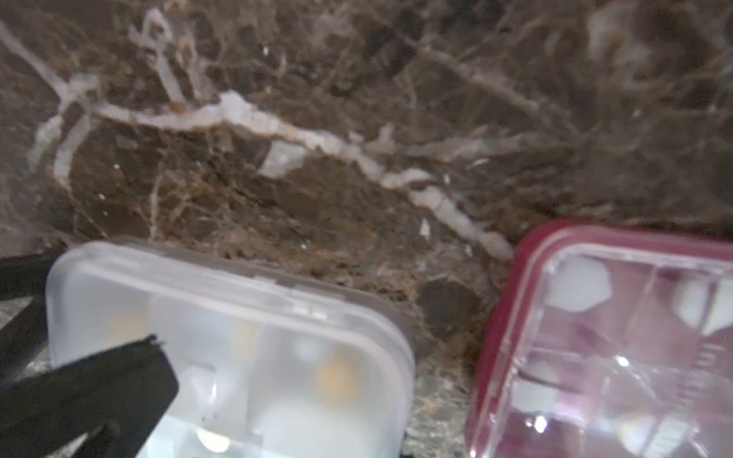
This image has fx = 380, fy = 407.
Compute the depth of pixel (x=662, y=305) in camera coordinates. The camera is 0.110 m from pixel (x=662, y=305).
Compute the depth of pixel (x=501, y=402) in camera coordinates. The camera is 0.101 m from pixel (x=501, y=402).
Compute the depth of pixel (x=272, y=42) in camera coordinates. The camera is 0.092 m from pixel (x=272, y=42).
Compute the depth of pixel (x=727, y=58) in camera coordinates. The camera is 0.098 m from pixel (x=727, y=58).
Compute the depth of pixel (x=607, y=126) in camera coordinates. The camera is 0.100 m from pixel (x=607, y=126).
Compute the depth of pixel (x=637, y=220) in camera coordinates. The camera is 0.107 m from pixel (x=637, y=220).
